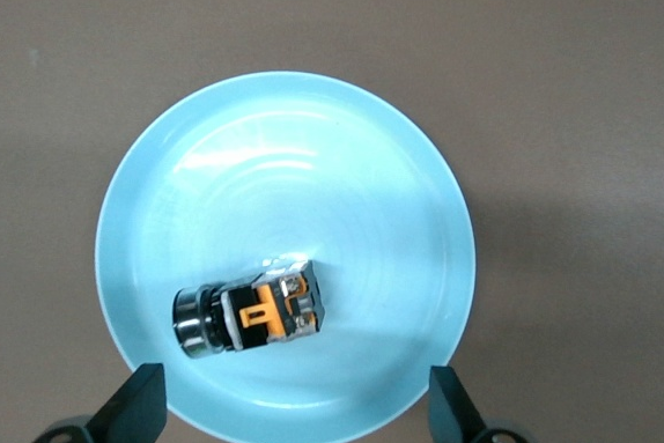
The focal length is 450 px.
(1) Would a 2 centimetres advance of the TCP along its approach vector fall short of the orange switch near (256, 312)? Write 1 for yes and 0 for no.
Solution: 1
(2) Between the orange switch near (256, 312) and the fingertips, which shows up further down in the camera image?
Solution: the fingertips
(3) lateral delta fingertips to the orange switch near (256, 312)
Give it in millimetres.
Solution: left by 21
